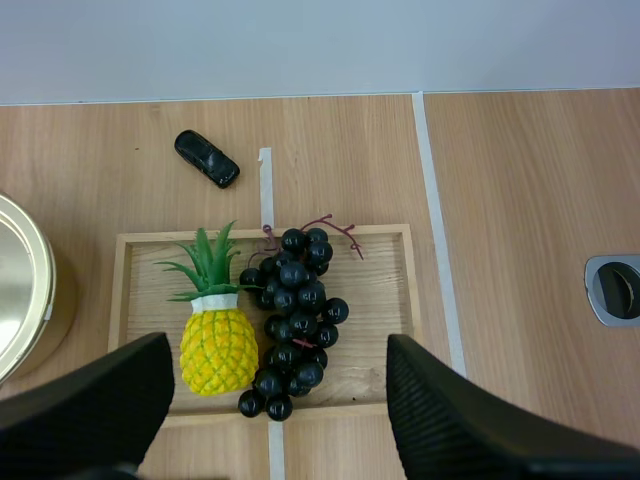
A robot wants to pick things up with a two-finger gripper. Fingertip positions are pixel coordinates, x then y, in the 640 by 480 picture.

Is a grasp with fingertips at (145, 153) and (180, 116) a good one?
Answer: No

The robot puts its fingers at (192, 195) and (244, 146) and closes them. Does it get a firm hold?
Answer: Yes

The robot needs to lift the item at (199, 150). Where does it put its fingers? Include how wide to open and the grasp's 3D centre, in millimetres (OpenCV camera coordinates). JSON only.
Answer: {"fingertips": [[191, 180], [224, 144]], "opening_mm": 49, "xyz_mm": [-112, -80, 380]}

